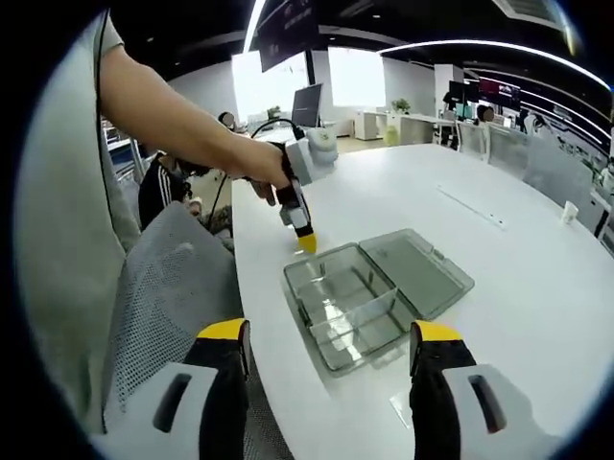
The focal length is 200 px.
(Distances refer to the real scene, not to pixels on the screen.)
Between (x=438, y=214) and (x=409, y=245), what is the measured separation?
181mm

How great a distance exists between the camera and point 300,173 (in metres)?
0.275

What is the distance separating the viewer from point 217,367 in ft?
0.193

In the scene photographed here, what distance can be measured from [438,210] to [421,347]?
0.456 m

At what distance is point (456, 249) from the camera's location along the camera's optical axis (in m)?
0.329

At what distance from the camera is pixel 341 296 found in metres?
0.285

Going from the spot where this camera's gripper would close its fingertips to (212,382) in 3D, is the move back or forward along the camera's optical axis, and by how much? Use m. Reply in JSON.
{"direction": "back", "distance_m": 0.079}

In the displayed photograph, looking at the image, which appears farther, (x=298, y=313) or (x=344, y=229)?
(x=344, y=229)

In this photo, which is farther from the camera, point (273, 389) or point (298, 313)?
point (298, 313)

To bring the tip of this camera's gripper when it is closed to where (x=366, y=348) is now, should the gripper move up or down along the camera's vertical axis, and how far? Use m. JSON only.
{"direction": "down", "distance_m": 0.085}

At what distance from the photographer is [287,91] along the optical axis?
3.240 m

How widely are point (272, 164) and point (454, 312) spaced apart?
333 mm

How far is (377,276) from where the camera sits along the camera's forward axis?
271mm

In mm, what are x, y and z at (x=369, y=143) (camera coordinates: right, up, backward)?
(999, 1917, -3913)

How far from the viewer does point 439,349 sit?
69 millimetres

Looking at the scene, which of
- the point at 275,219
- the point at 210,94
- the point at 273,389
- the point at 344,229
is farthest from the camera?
the point at 210,94

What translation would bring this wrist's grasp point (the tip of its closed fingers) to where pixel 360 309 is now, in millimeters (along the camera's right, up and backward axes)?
(31, -29, -86)

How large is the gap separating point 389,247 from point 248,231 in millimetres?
306

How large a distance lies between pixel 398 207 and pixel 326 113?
4.381 metres

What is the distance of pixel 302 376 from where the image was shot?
19.3cm

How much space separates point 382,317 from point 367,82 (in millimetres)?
5167

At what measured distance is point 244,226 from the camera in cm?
46.3

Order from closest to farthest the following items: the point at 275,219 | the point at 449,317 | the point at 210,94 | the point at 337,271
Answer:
the point at 449,317, the point at 337,271, the point at 275,219, the point at 210,94

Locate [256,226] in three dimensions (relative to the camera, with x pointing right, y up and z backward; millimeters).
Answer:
(-155, 16, -458)

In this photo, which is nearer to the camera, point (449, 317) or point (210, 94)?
point (449, 317)

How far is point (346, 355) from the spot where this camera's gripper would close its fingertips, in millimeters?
124

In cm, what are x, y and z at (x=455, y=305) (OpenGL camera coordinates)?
(19.5, -10.6, -23.9)
